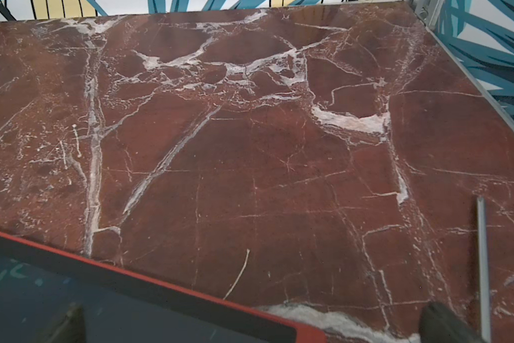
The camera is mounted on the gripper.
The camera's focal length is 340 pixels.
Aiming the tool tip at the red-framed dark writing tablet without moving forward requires 4.8 cm to the left and 0.7 cm up.
